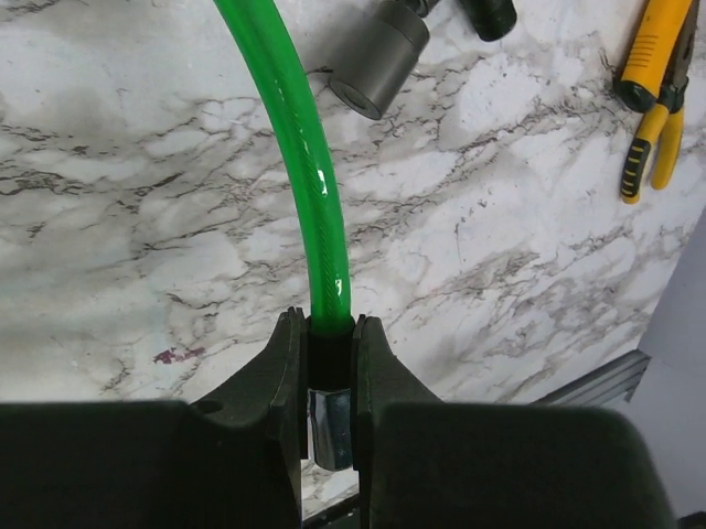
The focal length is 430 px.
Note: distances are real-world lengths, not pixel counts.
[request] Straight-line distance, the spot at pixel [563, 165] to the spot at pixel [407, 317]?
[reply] Approx. 16.3cm.
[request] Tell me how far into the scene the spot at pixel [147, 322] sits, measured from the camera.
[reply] Approx. 20.8cm.
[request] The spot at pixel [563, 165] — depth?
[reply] Approx. 32.1cm.
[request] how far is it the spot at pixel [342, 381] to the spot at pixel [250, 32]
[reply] Approx. 7.3cm.
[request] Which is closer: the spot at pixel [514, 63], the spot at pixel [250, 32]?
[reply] The spot at pixel [250, 32].
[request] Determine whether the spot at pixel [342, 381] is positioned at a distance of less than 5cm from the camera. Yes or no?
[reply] No.
